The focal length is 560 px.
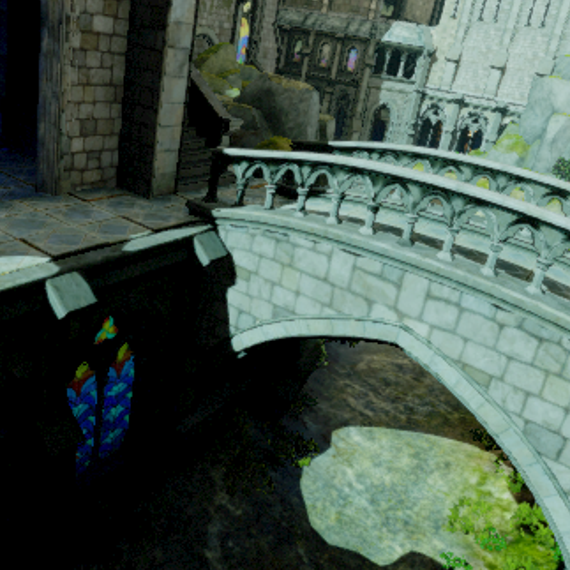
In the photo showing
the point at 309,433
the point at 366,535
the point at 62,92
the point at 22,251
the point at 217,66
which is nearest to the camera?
the point at 22,251

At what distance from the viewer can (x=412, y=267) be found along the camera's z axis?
913 centimetres

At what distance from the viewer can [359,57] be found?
43460 millimetres

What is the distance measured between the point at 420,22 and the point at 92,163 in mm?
47547

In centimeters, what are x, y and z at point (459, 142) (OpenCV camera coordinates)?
(1467, -1226, 4765)

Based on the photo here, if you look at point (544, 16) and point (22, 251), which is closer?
point (22, 251)

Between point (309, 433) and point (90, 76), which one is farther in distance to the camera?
point (309, 433)

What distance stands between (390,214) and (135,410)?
271 inches

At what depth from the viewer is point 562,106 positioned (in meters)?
39.0

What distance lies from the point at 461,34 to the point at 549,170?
12.5 metres

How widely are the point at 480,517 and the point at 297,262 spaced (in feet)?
25.1

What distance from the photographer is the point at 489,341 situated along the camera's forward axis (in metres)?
8.91

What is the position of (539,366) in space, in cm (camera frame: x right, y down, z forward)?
(367, 112, 863)

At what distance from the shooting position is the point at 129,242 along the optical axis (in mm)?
9444

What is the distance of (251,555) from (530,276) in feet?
24.9

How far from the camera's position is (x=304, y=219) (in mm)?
10024

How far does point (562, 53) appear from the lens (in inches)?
1566

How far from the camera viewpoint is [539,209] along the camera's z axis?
822 centimetres

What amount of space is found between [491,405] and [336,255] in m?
3.35

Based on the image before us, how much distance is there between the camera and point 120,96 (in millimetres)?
11309

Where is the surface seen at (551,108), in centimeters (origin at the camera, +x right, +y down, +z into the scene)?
(1839, -1239, 3924)

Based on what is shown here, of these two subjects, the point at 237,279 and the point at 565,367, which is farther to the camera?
the point at 237,279

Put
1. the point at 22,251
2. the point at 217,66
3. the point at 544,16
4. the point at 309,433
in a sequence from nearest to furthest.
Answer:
the point at 22,251
the point at 309,433
the point at 217,66
the point at 544,16
